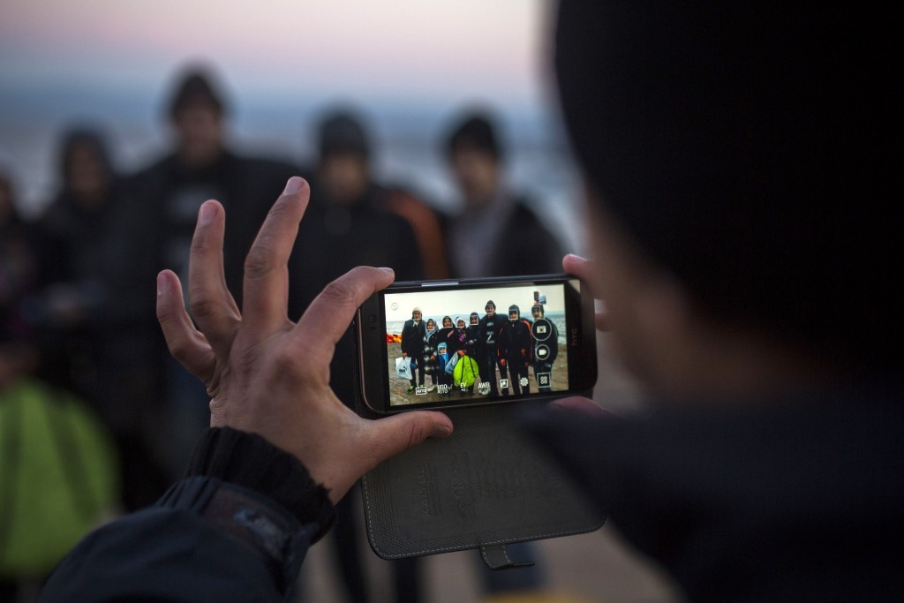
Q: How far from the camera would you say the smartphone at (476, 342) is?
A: It's roughly 880 mm from the lens.
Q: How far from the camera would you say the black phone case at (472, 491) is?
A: It's roughly 838 mm from the lens.
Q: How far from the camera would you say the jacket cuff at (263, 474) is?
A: It's roughly 714 mm from the lens.
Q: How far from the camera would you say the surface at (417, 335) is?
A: It's roughly 872 mm from the lens.
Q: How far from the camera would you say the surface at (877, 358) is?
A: It's roughly 592 mm from the lens.
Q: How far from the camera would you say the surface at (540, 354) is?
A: It's roughly 887 mm from the lens.
